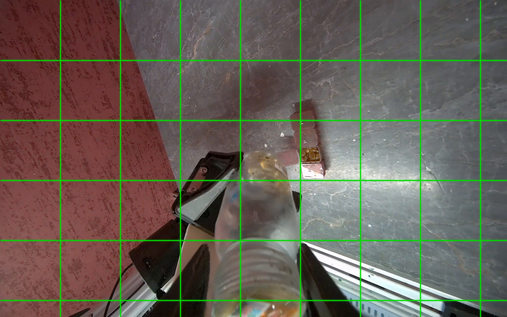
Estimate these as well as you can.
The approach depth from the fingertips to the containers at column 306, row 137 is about 22.2 cm.
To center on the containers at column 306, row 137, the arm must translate right.
